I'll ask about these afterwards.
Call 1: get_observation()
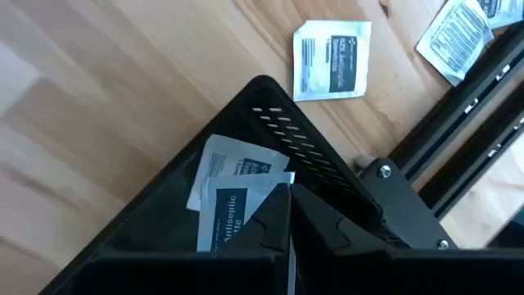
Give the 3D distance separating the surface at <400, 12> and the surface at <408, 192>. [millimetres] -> 129
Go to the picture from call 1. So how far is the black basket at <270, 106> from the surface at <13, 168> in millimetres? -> 138
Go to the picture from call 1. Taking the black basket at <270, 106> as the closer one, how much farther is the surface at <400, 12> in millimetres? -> 46
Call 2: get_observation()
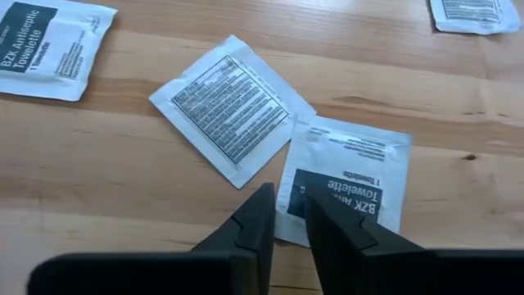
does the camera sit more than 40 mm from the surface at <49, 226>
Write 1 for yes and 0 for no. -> 1
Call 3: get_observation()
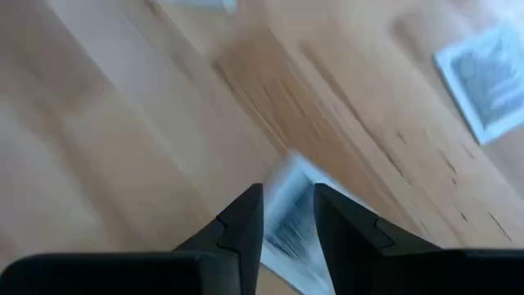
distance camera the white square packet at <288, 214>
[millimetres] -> 124
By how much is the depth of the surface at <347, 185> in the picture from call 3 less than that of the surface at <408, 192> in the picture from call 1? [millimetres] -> 72
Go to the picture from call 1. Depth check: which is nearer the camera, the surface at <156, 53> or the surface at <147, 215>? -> surface at <156, 53>
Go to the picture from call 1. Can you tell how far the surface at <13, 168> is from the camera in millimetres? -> 137
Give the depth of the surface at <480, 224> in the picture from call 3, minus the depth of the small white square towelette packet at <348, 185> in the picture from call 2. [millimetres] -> 21
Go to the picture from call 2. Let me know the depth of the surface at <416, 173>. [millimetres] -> 113
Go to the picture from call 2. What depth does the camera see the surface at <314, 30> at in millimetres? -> 130
